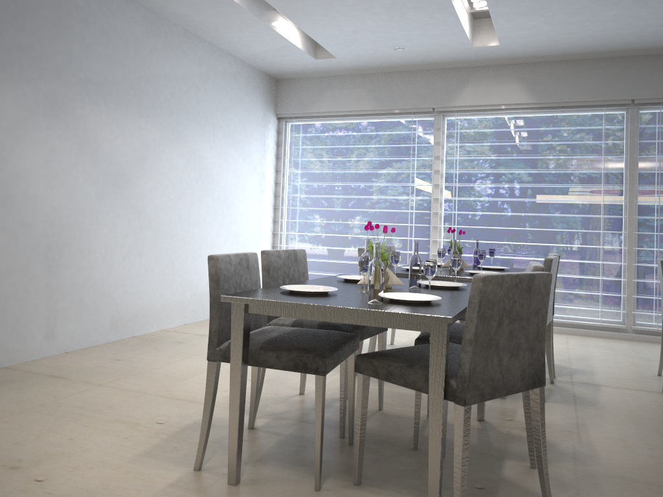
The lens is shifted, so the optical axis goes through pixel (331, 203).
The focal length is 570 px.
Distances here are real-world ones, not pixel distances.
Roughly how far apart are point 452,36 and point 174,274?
3.04 metres

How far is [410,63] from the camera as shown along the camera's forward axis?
556 cm

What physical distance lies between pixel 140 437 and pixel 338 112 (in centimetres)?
436

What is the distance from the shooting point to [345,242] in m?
6.16

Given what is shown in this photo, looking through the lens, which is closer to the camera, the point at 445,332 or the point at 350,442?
the point at 445,332

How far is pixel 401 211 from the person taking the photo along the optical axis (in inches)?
234

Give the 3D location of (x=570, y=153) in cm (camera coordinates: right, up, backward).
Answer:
(224, 47, -537)

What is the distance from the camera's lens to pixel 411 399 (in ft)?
9.76

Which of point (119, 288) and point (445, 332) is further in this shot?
point (119, 288)

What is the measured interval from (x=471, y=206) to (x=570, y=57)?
1638 mm

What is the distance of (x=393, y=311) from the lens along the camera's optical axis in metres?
1.71

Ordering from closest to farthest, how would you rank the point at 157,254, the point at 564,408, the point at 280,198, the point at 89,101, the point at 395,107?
the point at 564,408
the point at 89,101
the point at 157,254
the point at 395,107
the point at 280,198

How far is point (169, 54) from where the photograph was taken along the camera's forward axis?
15.2ft

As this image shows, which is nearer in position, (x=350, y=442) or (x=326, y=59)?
(x=350, y=442)

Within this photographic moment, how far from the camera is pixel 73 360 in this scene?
3.51 meters

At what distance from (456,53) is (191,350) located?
341 cm

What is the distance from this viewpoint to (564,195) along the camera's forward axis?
5371 mm

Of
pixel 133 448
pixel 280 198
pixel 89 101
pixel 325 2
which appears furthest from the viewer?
pixel 280 198

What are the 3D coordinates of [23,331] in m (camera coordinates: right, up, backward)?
(-1.84, -0.76, -3.42)

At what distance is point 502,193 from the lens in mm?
5579

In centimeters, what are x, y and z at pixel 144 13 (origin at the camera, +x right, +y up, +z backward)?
(-142, 144, -434)

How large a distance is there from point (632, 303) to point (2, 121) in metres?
5.05

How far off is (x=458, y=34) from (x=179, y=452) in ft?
12.5
